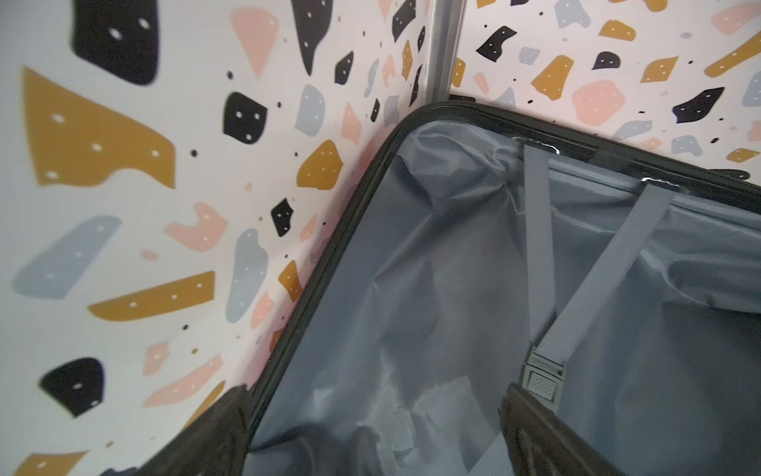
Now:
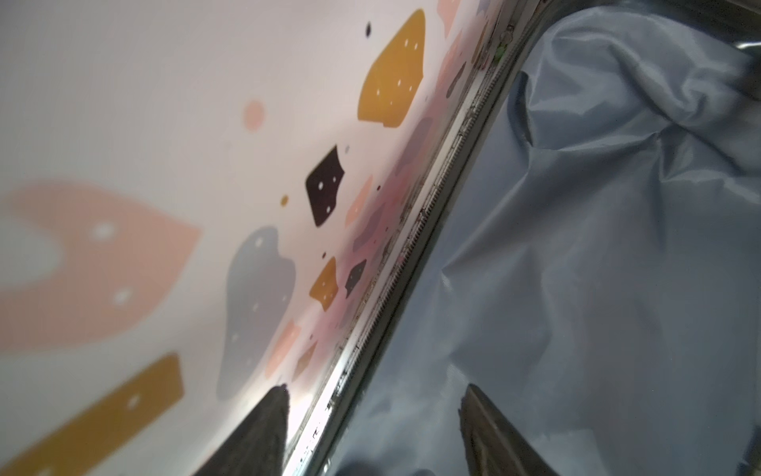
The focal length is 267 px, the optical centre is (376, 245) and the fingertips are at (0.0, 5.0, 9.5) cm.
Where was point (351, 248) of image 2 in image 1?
[308, 259]
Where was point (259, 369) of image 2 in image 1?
[247, 316]
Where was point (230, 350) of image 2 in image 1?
[233, 288]
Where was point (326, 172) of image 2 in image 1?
[281, 209]
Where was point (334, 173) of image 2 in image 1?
[287, 210]
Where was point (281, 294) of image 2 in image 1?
[260, 269]
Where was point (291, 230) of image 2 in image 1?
[264, 234]
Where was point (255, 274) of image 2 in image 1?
[250, 251]
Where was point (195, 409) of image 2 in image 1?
[218, 316]
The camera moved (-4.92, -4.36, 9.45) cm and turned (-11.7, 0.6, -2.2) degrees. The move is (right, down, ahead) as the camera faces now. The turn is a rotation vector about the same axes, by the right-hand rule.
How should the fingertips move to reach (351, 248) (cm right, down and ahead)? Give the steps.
Same point in image 1: (308, 259)
Lens distortion: small
Without the rotation = (308, 259) rotated by (11.7, -0.6, 2.2) degrees = (305, 201)
Parallax in y = 201 - 248 = -47 px
Pixels from centre = 201 - 245 = -44 px
Depth = (focal length * move down - pixels from centre * move ahead) / parallax = (267 * (-4.36) - (-44) * 9.45) / (-47) = (-1164.12 - (-415.8)) / (-47) = -748.32 / (-47) = 15.9 cm
Right of the camera = (x - centre x) * depth / focal length = (351 - 376) * 15.9 / 267 = -1.5 cm
Down from the camera = (y - centre y) * depth / focal length = (248 - 245) * 15.9 / 267 = 0.2 cm
Offset = (right, down, depth) - fingertips = (-1.5, 0.2, 15.9) - (0.0, 5.0, 9.5) = (-1.5, -4.8, 6.4) cm
Is that point where the fingertips would close? no
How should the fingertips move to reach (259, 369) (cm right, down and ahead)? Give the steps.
Same point in image 1: (247, 316)
Lens distortion: small
Without the rotation = (247, 316) rotated by (11.7, -0.6, 2.2) degrees = (246, 255)
Parallax in y = 255 - 369 = -114 px
Pixels from centre = 255 - 245 = 10 px
Depth = (focal length * move down - pixels from centre * move ahead) / parallax = (267 * (-4.36) - 10 * 9.45) / (-114) = (-1164.12 - 94.5) / (-114) = -1258.62 / (-114) = 11.0 cm
Right of the camera ~ -4.8 cm
Down from the camera ~ 4.8 cm
Offset = (right, down, depth) - fingertips = (-4.8, 4.8, 11.0) - (0.0, 5.0, 9.5) = (-4.8, -0.2, 1.5) cm
Is that point where the fingertips would close? maybe
